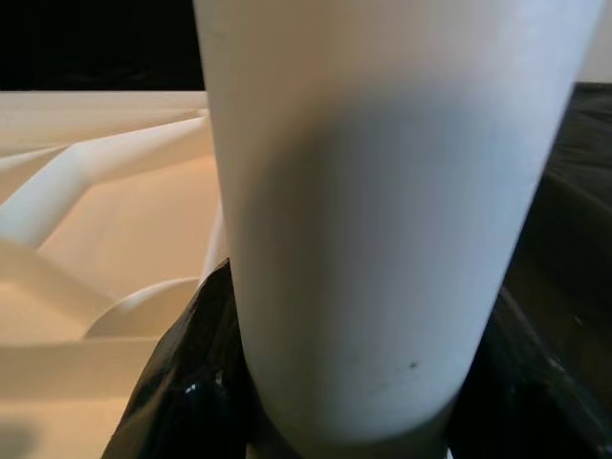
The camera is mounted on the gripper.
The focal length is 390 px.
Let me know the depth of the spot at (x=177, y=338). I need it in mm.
Roughly 61 millimeters from the viewpoint.

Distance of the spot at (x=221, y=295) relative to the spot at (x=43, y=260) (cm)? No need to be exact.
My estimate is 18 centimeters.

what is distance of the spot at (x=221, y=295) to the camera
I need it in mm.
I'd say 66 millimeters.

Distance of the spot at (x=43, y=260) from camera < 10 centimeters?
no

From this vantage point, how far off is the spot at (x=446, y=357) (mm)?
Its depth is about 54 millimeters.

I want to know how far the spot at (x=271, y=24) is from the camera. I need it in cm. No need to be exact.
4 centimeters from the camera.

